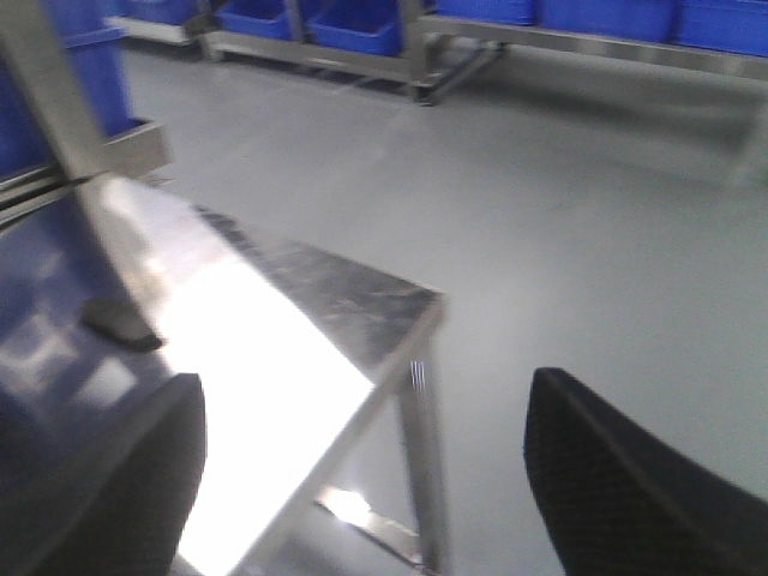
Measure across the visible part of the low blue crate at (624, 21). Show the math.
True size ≈ 44.0 cm
Endpoints: (539, 21), (673, 21)
Size in the image = 673 - 539 = 134 px
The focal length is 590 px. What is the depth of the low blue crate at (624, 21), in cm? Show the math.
Depth = focal length × true size / size in the image = 590 × 44.0 / 134 = 193.7 cm
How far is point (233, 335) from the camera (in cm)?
58.0
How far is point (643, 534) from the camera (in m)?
0.077
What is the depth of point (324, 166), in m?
2.298
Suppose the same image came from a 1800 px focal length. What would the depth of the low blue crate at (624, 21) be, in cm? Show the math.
Depth = focal length × true size / size in the image = 1800 × 44.0 / 134 = 591.0 cm
